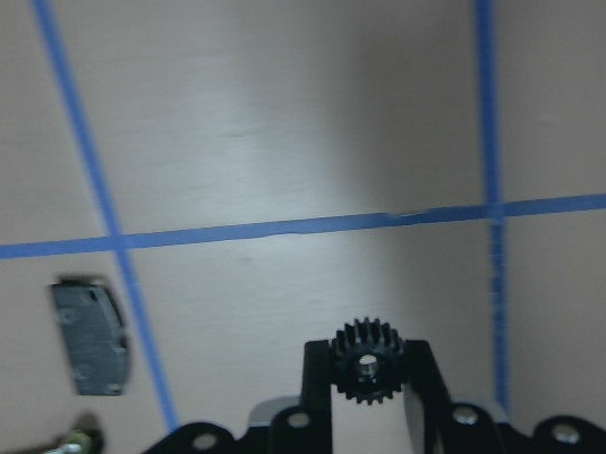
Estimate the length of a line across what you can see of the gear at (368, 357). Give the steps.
True size ≈ 2.4 cm
Opposite edges: (367, 318), (371, 402)
Size in the image = sqrt((371 - 367)^2 + (402 - 318)^2) = 84 px
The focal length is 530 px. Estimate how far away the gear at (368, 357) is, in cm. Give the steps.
Depth = focal length * true size / size in the image = 530 * 2.4 / 84 = 15.1 cm
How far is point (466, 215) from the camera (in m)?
0.33
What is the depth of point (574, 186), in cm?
31.7
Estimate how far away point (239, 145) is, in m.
0.32
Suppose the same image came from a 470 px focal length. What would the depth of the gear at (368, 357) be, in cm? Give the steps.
Depth = focal length * true size / size in the image = 470 * 2.4 / 84 = 13.4 cm
